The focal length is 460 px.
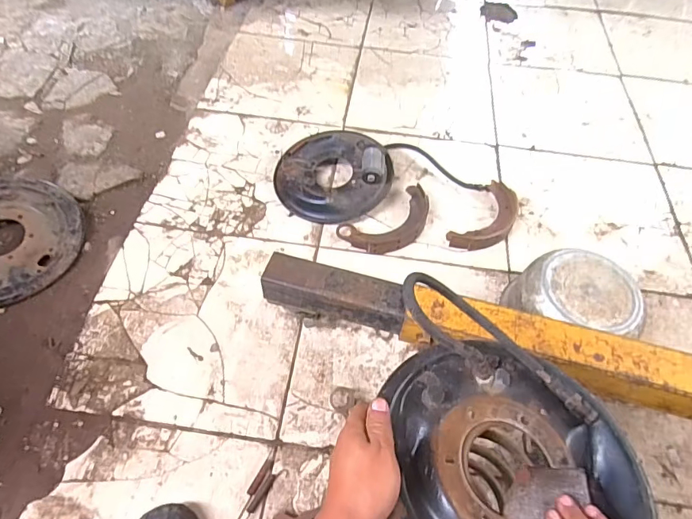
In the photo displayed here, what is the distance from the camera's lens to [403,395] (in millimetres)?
473

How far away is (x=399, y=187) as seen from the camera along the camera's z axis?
1067 millimetres

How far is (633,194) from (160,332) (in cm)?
110.0

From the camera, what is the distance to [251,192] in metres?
1.05

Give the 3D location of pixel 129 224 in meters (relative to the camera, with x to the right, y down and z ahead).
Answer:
(-0.465, -0.074, 0.978)

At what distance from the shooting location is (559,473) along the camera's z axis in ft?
1.44

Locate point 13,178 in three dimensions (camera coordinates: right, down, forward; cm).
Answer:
(-70.8, -17.2, 96.7)

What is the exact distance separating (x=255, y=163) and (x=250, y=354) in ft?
1.62

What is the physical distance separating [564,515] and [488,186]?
0.79 metres

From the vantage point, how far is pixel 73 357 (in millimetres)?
806

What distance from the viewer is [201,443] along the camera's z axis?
2.400 ft

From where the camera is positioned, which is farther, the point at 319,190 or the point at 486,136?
the point at 486,136

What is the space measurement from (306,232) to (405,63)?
2.286 feet

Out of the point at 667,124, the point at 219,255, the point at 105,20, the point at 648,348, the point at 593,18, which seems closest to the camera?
the point at 648,348

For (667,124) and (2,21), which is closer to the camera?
(667,124)

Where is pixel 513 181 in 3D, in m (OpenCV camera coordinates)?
(0.402, -0.187, 1.100)

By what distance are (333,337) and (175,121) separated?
2.366 feet

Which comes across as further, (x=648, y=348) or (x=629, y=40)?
(x=629, y=40)

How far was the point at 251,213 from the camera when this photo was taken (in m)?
1.02

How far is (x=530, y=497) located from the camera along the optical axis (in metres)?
0.42

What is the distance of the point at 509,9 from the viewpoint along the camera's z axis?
1.58 m

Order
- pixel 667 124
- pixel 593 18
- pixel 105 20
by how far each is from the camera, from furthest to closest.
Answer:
pixel 593 18 > pixel 105 20 > pixel 667 124

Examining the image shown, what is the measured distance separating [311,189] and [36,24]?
3.629 feet
